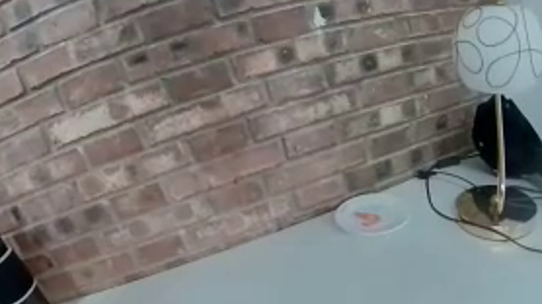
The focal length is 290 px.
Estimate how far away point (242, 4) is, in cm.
47.3
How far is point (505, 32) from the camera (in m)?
0.257
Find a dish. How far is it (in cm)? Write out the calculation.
Pixel: (371, 217)
Edge pixels: (334, 214), (406, 214)
Apparent span = 406 - 334 = 72 px
Actual span ≈ 14.8 cm
Depth = focal length * actual span / apparent span = 290 * 14.8 / 72 = 59.6 cm
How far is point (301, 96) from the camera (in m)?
0.550
